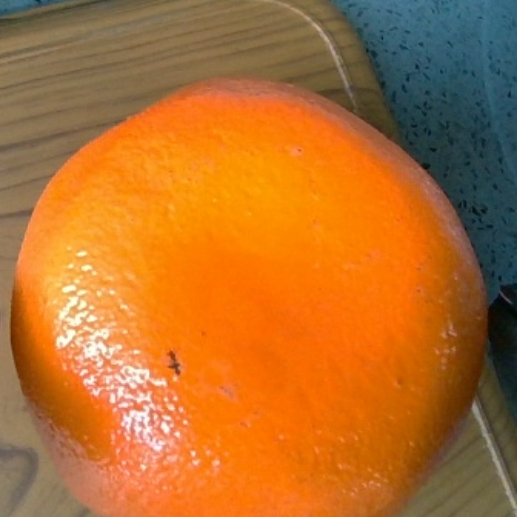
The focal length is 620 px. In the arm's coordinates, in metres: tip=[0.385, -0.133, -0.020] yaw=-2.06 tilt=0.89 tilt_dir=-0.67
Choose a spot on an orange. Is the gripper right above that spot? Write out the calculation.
Orange: at (250, 302)
Where the gripper would land: (239, 301)
Error right in the image: about -0.007 m
Error up in the image: about -0.004 m
Image right, in the arm's axes = (cos(yaw), sin(yaw)) = (cos(-2.06), sin(-2.06)) = (-0.470, -0.883)
Image up, in the arm's axes = (-sin(yaw), cos(yaw)) = (0.883, -0.470)
Move = error right * image right + error up * image up = -0.007 * (-0.470, -0.883) + (-0.004) * (0.883, -0.470) = (0.000, 0.008) m
Target = tip + move = (0.385, -0.133) + (0.000, 0.008) = (0.385, -0.125) m
Distance to move = sqrt(0.000^2 + 0.008^2) = 0.008 m
Lined up (within 0.02 m)? 0.008 < 0.02, so yes
